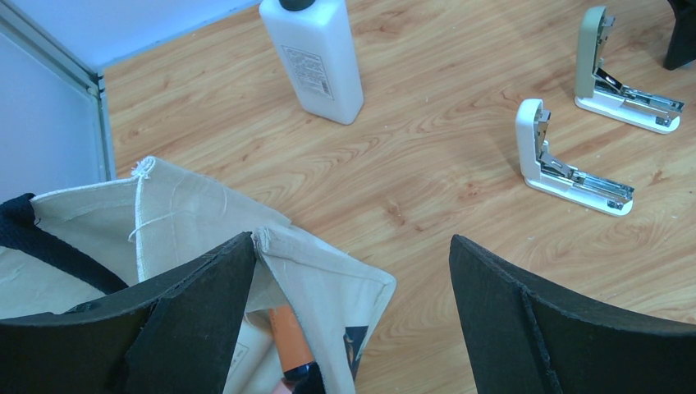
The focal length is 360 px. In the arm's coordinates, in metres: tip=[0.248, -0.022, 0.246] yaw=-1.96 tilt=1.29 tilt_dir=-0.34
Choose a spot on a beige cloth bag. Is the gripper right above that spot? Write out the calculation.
Beige cloth bag: at (151, 219)
Where the gripper would land: (391, 306)
Offset right in the picture ~ -0.081 m
Offset up in the picture ~ 0.008 m
Picture right, in the arm's axes = (cos(yaw), sin(yaw)) = (cos(-1.96), sin(-1.96)) = (-0.379, -0.925)
Picture up, in the arm's axes = (-sin(yaw), cos(yaw)) = (0.925, -0.379)
Move = offset right * picture right + offset up * picture up = -0.081 * (-0.379, -0.925) + 0.008 * (0.925, -0.379) = (0.038, 0.072) m
Goal = tip + move = (0.248, -0.022) + (0.038, 0.072) = (0.286, 0.050) m
Distance to move = sqrt(0.038**2 + 0.072**2) = 0.081 m
Lined up (within 0.02 m)? 0.081 >= 0.02, so no
